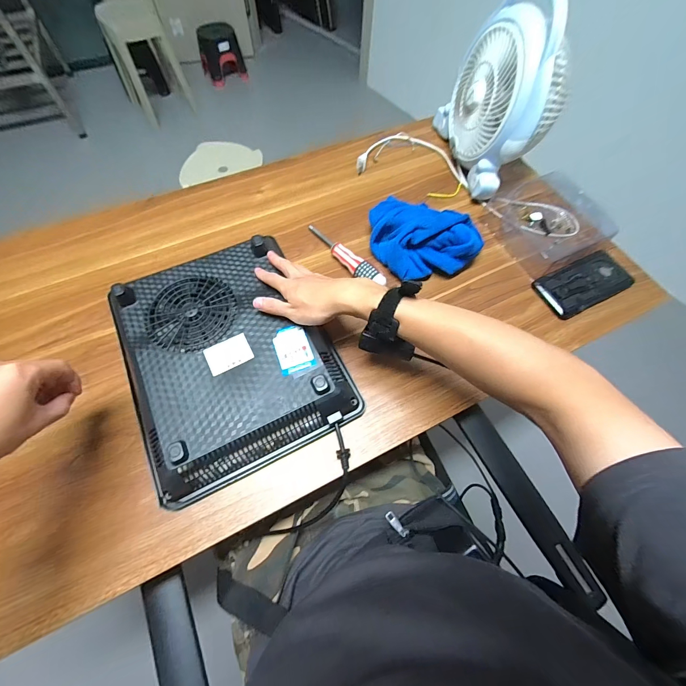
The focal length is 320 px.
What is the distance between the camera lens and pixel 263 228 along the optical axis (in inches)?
22.91

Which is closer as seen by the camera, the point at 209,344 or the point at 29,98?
the point at 209,344

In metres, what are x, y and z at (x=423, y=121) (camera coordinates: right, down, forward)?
(0.187, -0.513, 0.741)

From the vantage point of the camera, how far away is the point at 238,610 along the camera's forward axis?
423 mm

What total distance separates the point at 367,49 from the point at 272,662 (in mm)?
2922

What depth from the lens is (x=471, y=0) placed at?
1.56 meters

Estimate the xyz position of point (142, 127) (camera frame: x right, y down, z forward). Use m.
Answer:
(-1.215, -1.308, 1.939)

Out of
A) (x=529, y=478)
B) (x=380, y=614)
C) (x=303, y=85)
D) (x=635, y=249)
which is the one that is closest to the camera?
(x=380, y=614)

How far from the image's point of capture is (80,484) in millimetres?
394

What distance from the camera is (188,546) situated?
1.224ft

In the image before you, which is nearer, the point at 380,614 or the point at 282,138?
the point at 380,614

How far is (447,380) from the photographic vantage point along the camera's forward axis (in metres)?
0.45

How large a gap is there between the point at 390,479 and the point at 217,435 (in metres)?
0.31

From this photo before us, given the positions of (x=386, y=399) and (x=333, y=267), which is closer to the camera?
(x=386, y=399)

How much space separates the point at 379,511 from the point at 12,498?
1.568 ft

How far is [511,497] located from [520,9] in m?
0.75

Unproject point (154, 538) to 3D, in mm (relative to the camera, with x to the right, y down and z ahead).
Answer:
(-220, 228, 373)

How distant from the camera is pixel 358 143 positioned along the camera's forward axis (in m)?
0.70

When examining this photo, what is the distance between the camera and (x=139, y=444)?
16.11 inches

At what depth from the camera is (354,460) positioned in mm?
416

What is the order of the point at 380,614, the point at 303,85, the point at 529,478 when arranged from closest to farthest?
the point at 380,614
the point at 529,478
the point at 303,85

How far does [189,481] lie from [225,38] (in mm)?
2674

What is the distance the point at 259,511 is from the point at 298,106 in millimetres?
2667
